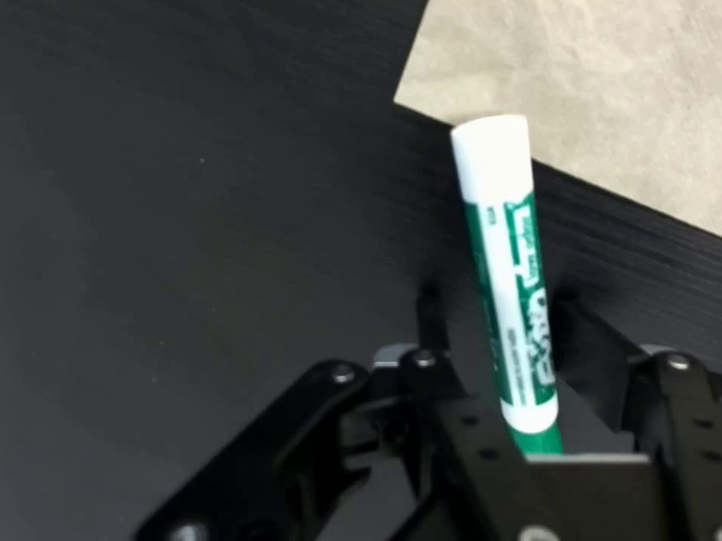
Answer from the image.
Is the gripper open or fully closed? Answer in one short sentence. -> The gripper is open, with its fingers apart.
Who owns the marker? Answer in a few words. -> Can't tell from the photo.
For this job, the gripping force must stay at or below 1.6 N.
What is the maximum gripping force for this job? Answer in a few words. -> 1.6 N
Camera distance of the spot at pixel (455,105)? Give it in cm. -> Approximately 14.0 centimetres
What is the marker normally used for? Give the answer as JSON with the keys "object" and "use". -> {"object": "marker", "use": "writing or drawing"}
